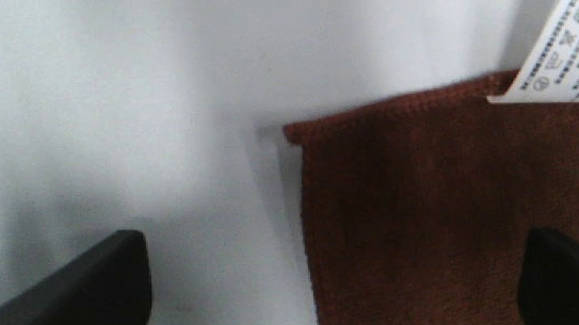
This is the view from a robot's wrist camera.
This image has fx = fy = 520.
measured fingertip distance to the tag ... 3 in
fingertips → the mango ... No mango in this image
